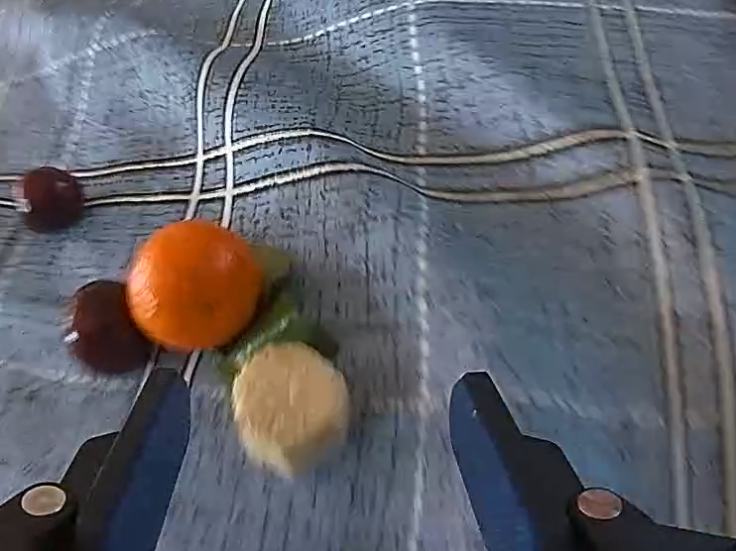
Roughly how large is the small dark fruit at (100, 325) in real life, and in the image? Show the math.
Real size ≈ 2.8 cm
Edges: (83, 285), (121, 372)
Size in pixels = √((121 - 83)² + (372 - 285)²) = 95 px
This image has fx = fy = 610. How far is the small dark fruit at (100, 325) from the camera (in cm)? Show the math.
Depth = focal length × real size / size in pixels = 610 × 2.8 / 95 = 18.0 cm
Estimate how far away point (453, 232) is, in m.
0.168
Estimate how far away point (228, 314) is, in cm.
16.2
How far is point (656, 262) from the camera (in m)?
0.149
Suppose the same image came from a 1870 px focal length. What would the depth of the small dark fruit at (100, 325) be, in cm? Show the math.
Depth = focal length × real size / size in pixels = 1870 × 2.8 / 95 = 55.1 cm
